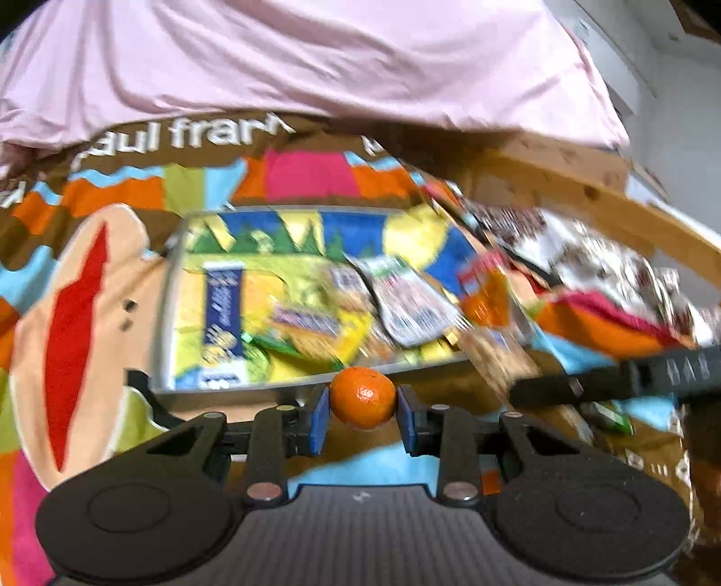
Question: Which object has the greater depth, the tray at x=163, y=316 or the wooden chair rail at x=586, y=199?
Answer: wooden chair rail

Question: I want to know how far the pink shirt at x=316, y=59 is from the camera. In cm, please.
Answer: 48.9

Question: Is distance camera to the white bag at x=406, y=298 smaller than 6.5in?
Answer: no

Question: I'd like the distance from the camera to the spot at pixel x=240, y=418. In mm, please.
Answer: 222

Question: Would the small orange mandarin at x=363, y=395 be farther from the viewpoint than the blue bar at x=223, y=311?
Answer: no

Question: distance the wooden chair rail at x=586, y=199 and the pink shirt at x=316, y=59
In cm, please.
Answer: 55.0

